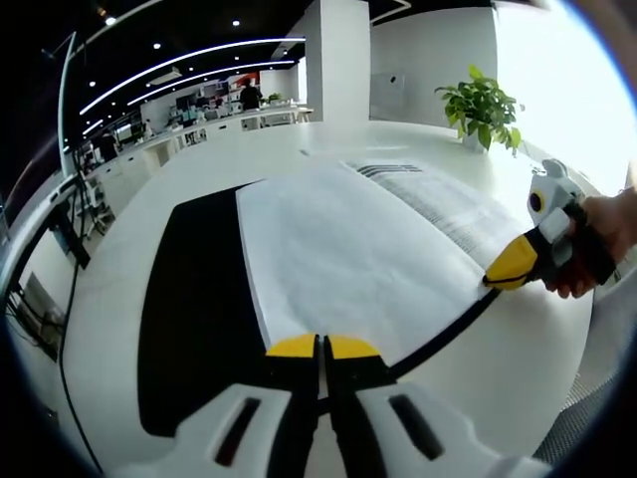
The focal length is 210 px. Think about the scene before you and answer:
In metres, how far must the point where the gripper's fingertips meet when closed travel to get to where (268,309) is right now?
0.048

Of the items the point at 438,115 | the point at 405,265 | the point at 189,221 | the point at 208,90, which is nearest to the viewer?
the point at 405,265

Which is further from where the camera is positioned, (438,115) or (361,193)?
(438,115)

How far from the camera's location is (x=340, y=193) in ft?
0.850

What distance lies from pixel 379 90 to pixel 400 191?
11.969ft

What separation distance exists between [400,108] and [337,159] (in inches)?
123.85

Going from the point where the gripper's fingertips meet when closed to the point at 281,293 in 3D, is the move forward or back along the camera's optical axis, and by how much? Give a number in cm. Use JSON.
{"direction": "forward", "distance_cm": 3.4}

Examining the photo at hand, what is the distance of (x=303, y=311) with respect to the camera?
0.137 meters

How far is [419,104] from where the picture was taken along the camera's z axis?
2.298 metres

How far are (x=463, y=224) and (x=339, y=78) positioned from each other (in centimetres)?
288.7

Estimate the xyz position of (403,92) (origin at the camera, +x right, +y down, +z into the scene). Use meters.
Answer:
(1.244, -2.218, 2.418)

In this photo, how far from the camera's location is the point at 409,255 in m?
0.168

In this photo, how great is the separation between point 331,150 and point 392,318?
422 mm

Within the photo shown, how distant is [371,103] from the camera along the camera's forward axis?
122.72 inches

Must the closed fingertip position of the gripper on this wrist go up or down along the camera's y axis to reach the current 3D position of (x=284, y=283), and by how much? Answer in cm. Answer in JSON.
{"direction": "up", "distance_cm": 2.5}

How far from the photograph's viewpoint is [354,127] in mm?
759

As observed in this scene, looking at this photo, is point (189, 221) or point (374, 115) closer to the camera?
point (189, 221)

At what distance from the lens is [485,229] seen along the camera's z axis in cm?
18.9

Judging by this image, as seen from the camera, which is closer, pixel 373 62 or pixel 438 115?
pixel 438 115

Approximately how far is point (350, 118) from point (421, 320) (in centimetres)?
308.3

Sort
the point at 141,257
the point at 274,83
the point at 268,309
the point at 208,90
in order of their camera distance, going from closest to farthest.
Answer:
the point at 268,309
the point at 141,257
the point at 208,90
the point at 274,83

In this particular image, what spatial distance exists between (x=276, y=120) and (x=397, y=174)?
4.079 metres

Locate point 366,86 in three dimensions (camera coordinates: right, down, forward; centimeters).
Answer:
(65.0, -218.2, 236.4)

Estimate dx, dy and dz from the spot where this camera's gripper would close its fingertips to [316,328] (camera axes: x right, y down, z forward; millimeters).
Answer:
(-7, -1, 11)

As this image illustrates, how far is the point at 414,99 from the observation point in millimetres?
2334

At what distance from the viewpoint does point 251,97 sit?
132.79 inches

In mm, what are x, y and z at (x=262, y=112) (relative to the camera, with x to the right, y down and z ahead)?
(-763, -1644, 2284)
